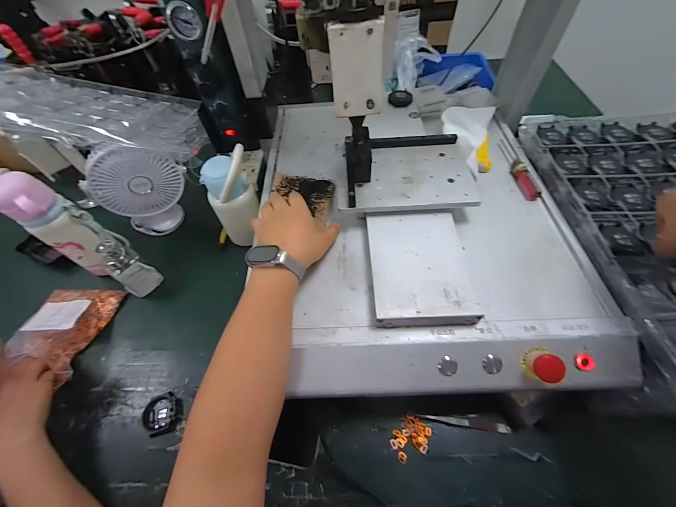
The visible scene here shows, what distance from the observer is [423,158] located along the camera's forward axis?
443mm

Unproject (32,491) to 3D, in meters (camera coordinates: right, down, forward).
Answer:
(-0.358, 0.278, 0.333)

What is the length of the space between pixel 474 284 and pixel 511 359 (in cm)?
9.1

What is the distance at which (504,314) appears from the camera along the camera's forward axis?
13.36 inches

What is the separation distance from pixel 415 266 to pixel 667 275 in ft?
0.96

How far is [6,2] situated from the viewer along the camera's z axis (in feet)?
2.42

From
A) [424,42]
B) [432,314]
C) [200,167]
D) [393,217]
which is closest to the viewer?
[432,314]

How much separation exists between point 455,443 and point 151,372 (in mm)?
472

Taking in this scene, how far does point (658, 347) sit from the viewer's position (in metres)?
0.30

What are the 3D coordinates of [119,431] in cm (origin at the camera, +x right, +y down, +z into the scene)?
(-31.5, 25.6, 41.0)

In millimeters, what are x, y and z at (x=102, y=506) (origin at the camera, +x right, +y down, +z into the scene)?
(-297, 320, 359)

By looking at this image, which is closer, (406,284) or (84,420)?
(406,284)

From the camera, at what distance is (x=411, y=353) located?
0.32m

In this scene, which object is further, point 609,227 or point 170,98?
point 170,98

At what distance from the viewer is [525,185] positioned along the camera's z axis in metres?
0.44

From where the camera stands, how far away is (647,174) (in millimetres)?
419

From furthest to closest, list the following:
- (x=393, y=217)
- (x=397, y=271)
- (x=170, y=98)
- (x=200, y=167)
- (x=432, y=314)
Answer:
(x=170, y=98) → (x=200, y=167) → (x=393, y=217) → (x=397, y=271) → (x=432, y=314)

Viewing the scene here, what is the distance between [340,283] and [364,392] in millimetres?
132

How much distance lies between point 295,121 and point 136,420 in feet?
1.92

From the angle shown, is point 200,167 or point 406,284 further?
point 200,167

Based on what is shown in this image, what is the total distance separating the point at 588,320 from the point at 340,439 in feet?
1.13

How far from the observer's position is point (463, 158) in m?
0.44

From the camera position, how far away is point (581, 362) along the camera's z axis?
31.6 centimetres
